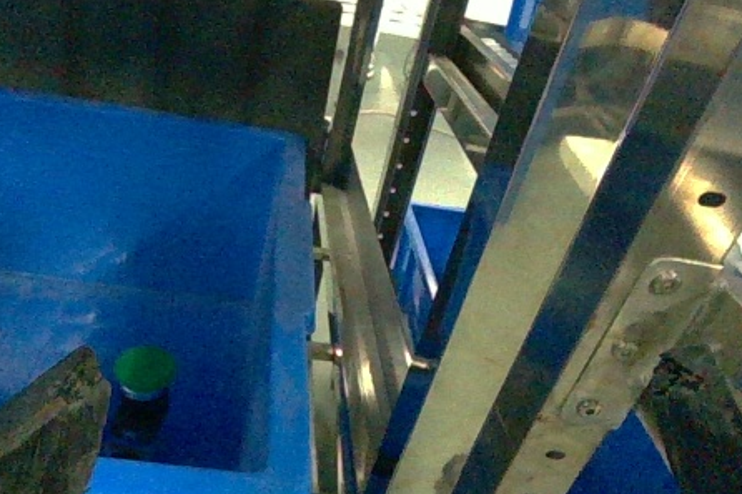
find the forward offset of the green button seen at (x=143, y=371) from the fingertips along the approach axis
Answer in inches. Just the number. 9.0
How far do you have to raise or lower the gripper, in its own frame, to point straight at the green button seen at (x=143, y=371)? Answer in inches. down by 8.6
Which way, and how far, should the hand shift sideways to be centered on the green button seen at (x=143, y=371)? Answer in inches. left by 4.7
